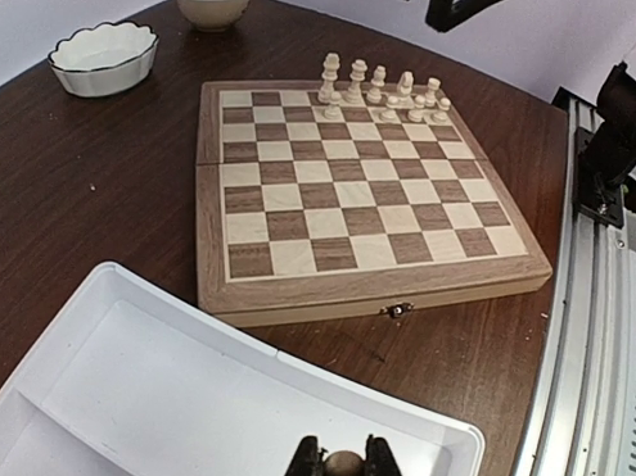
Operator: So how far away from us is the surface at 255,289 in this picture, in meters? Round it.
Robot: About 0.29 meters.
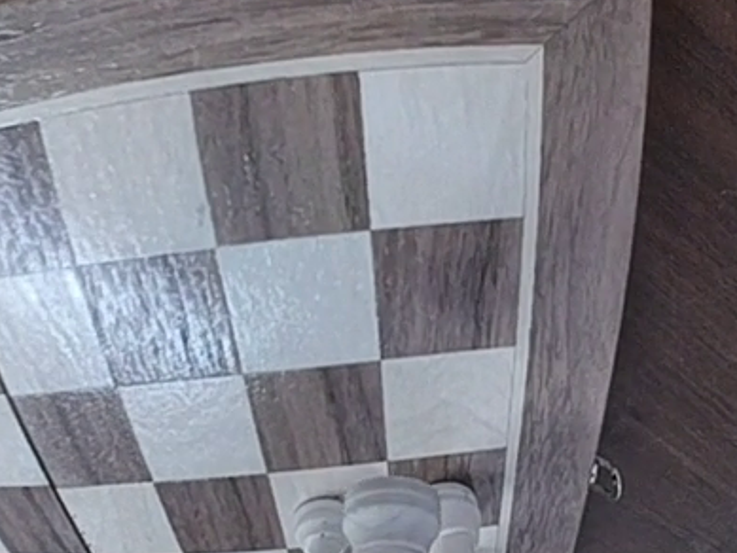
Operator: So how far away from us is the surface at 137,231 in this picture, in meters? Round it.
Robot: About 0.12 meters.
